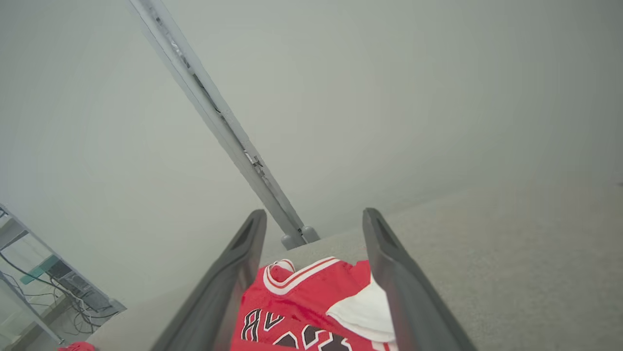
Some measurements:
The distance from the camera to the spot at column 298, row 251 is 44.6 centimeters.
In camera coordinates, the spot at column 269, row 140 has a depth of 61.2 centimeters.
From the camera's viewpoint, the closer of the spot at column 106, row 289 and the spot at column 485, row 19 is the spot at column 485, row 19.
In camera coordinates, the spot at column 260, row 233 has a depth of 9.4 centimeters.
The distance from the camera to the spot at column 93, row 310 comes out to 141.9 centimeters.
